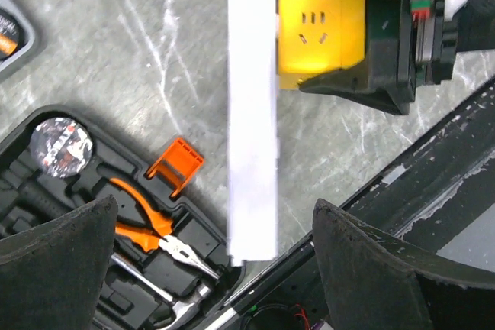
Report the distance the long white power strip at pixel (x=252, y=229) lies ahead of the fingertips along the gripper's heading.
0.7 inches

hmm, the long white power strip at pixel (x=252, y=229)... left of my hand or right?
right

